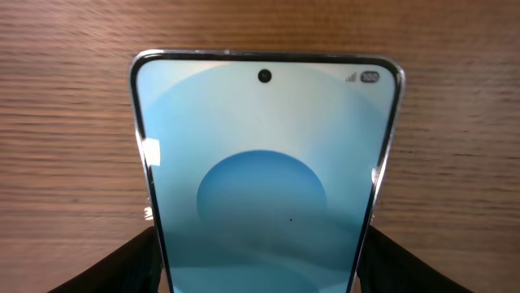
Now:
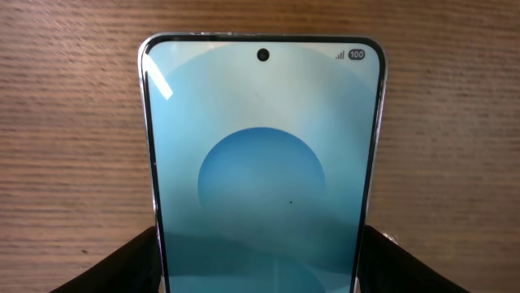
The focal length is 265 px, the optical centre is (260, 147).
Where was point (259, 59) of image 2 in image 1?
moved
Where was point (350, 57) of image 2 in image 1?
moved
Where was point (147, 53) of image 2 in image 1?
moved
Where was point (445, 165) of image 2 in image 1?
[427, 117]
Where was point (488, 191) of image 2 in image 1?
[474, 146]
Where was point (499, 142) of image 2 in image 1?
[484, 92]
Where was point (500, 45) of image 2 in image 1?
out of view
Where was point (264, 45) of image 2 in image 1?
moved
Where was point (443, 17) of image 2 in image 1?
out of view
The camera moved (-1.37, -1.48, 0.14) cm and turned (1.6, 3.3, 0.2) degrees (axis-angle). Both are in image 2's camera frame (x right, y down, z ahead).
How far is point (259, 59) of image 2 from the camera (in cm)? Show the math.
Same point in image 1: it moved, so can't triangulate
Estimated depth ≈ 7.0 cm
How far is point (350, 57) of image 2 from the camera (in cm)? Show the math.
Same point in image 1: it moved, so can't triangulate
Estimated depth ≈ 7.0 cm
